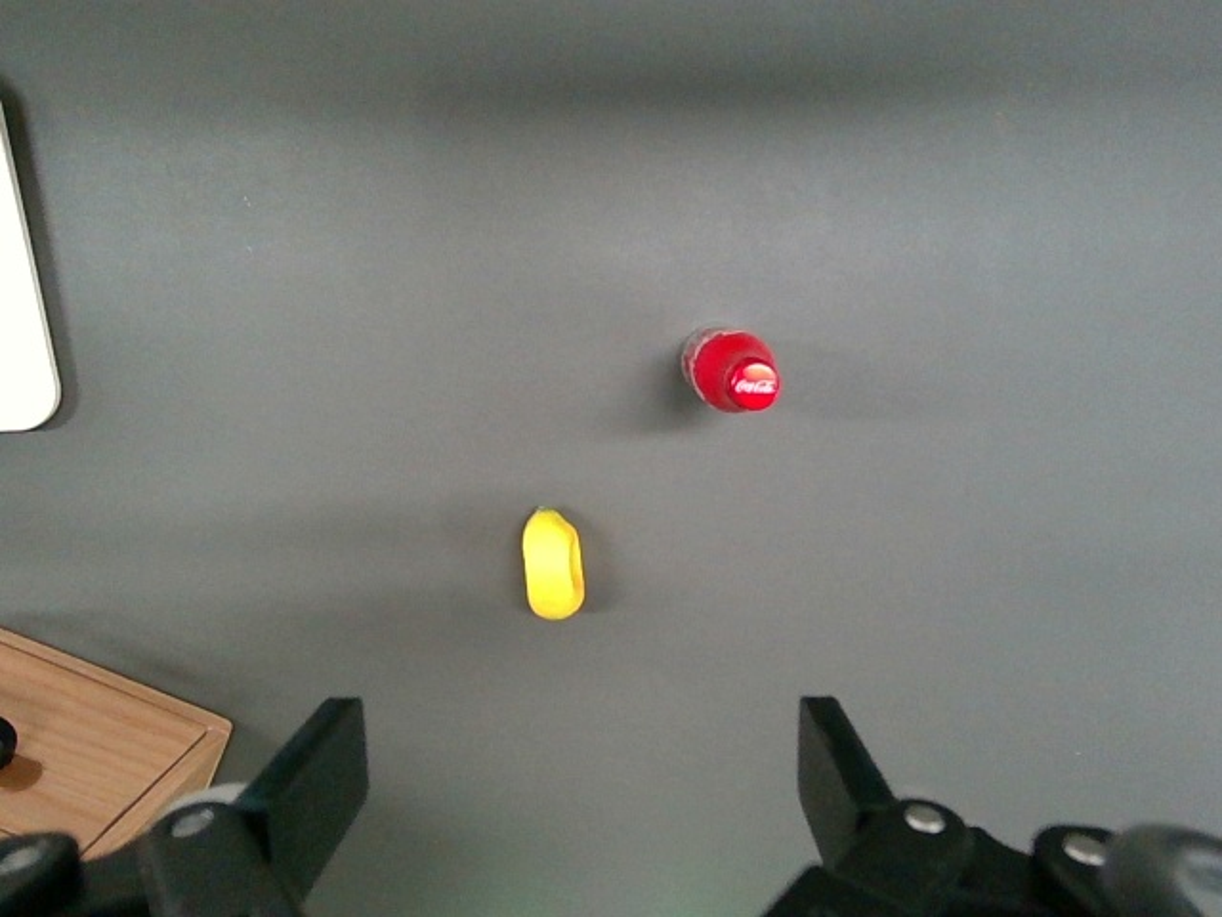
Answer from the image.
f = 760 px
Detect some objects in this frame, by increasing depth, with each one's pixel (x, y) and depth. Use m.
1. red bottle: [730, 369]; 0.452 m
2. yellow plastic object: [554, 575]; 0.552 m

